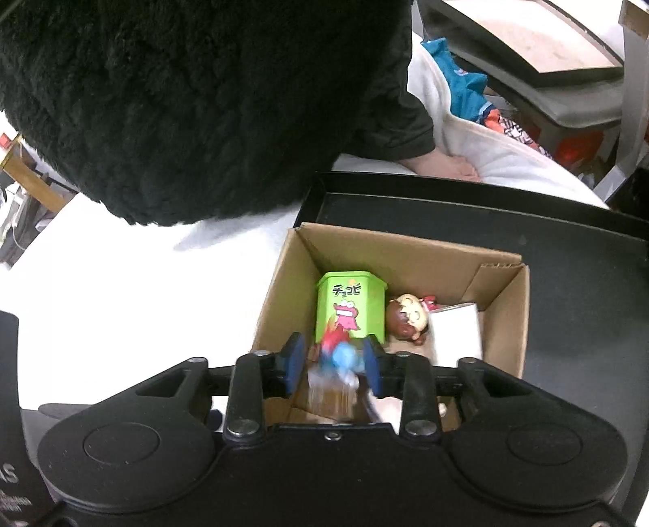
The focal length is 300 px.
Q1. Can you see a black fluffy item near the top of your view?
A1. Yes, there is one.

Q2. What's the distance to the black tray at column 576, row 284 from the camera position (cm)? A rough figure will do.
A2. 22 cm

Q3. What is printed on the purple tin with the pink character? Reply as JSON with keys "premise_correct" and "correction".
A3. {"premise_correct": false, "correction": "The tin with the pink character is green, not purple."}

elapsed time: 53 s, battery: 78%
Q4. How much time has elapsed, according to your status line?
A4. The elapsed time is 53 s.

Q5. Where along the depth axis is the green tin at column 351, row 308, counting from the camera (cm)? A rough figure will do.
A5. 21 cm

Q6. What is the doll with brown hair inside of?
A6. The cardboard box

